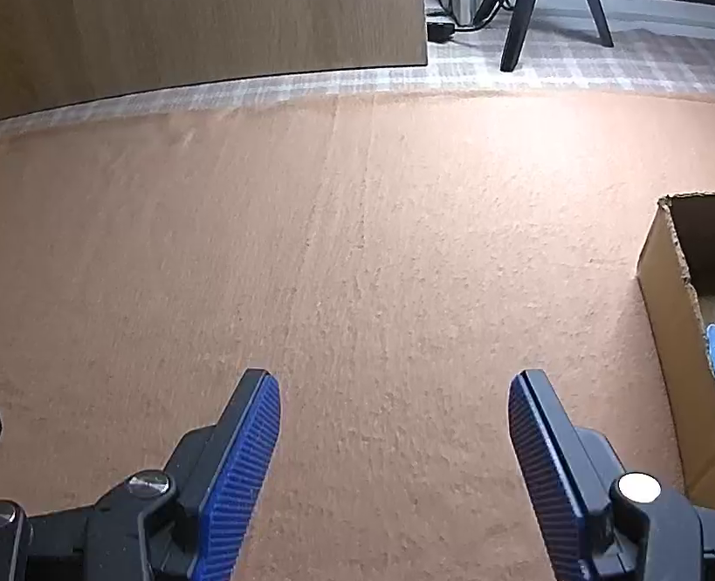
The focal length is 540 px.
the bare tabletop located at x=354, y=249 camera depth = 36.1 centimetres
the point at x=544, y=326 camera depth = 30.5 centimetres
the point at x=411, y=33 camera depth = 48.4 centimetres
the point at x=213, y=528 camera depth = 7.6 centimetres
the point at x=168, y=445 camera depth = 28.6 centimetres
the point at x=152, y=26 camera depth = 49.3 centimetres
